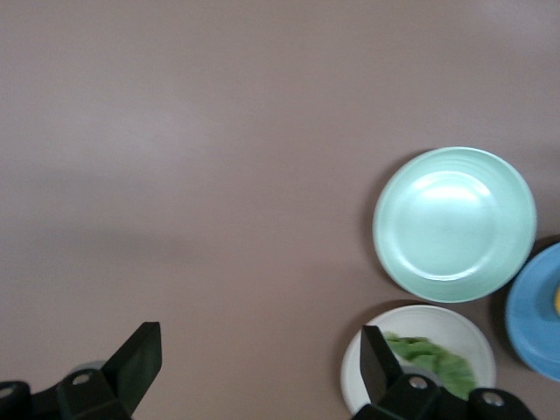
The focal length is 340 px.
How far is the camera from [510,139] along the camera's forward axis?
1.428ft

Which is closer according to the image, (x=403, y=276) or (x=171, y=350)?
(x=403, y=276)

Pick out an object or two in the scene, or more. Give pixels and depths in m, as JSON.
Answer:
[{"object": "lettuce", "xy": [434, 360], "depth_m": 0.455}]

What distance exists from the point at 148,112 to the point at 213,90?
90 millimetres

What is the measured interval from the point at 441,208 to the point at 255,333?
0.991 feet

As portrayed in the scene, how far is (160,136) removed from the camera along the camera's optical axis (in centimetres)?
44.4

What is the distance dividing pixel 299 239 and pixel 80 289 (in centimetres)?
31.3

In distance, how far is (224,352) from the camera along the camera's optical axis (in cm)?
47.6

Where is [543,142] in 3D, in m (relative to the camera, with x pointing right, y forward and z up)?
(0.338, 0.435, 0.093)

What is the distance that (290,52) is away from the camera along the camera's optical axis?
429mm

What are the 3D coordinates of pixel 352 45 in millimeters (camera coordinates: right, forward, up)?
(88, 426, 213)

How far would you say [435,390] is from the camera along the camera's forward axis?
0.101m

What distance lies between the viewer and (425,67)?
1.402 ft

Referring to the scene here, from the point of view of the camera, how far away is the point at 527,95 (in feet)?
1.406

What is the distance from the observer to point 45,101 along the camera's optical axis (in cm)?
44.2

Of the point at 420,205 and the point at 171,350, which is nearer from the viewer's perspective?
the point at 420,205

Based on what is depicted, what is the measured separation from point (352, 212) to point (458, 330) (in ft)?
0.708
